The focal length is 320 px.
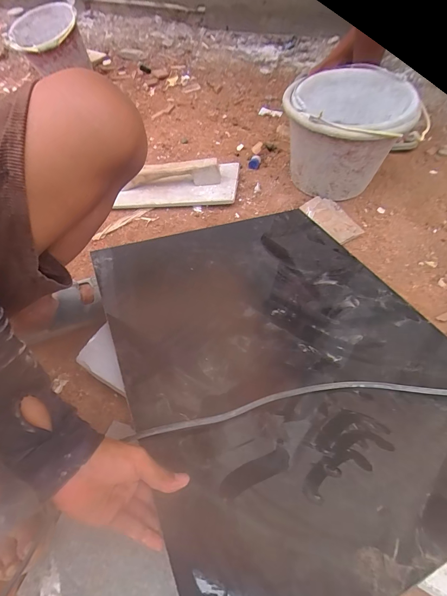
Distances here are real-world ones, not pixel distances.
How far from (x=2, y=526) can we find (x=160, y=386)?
26.9 centimetres

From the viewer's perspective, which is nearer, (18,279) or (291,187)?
(18,279)

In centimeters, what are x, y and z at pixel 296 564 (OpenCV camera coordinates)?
(6.7, 24.3, 28.8)

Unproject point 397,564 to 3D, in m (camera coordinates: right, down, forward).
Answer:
(0.162, 0.248, 0.294)

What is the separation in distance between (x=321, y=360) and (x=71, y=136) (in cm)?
39.5

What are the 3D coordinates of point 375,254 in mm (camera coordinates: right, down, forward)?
(335, -95, 696)

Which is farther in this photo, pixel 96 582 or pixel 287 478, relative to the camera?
pixel 96 582

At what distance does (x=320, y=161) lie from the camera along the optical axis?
69.8 cm

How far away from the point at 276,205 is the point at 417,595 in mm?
708

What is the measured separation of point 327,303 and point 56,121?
43.7 cm

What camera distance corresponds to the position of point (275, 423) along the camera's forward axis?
1.251 ft

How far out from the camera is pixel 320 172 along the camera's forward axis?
0.729m

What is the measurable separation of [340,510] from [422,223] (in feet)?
2.232

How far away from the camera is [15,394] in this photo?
28.2cm

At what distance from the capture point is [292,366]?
1.434 ft

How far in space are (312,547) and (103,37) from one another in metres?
2.283

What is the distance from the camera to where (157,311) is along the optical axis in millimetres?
503

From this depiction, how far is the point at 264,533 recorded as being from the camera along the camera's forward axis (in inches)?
12.00

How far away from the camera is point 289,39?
1.223 m

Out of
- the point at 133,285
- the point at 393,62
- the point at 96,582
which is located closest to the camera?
the point at 96,582

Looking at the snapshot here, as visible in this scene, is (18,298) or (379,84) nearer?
(18,298)

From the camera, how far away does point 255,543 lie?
0.983 ft

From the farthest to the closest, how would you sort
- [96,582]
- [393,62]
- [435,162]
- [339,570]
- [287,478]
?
[393,62] > [435,162] > [96,582] > [287,478] > [339,570]
